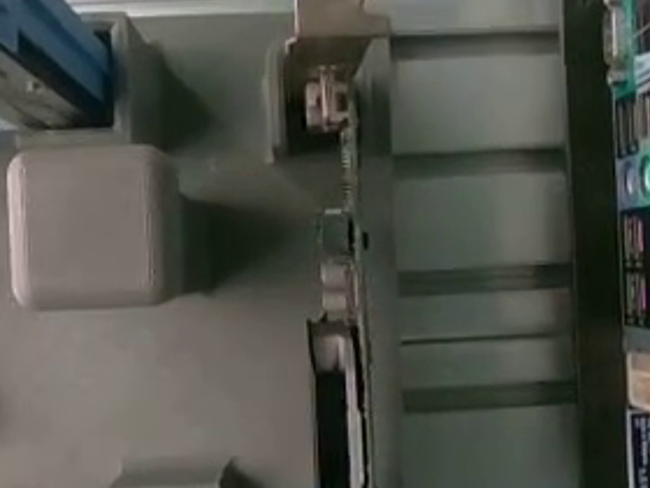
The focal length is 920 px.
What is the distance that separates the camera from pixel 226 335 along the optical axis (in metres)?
0.303

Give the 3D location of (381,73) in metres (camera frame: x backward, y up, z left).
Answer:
(-0.306, 0.056, -0.019)

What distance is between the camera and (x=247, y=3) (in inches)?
12.30

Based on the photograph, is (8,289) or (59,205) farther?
(8,289)

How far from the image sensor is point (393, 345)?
0.305 m

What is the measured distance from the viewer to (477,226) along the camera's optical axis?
311mm

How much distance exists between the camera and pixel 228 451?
0.989 feet

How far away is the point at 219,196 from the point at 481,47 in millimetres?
102

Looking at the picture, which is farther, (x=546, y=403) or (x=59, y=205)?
(x=546, y=403)

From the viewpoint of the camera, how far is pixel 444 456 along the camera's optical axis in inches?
12.11

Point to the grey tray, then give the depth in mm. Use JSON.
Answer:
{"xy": [63, 428], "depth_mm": 300}

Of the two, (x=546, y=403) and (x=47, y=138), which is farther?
(x=546, y=403)

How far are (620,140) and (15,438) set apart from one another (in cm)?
21.9

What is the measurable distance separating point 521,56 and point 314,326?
0.132 meters

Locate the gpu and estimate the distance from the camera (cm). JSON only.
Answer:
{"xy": [342, 428], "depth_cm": 22.7}

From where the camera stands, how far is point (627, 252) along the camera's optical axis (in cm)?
28.6

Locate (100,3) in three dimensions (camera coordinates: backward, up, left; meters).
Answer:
(-0.312, 0.080, 0.075)

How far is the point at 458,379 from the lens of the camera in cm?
30.9
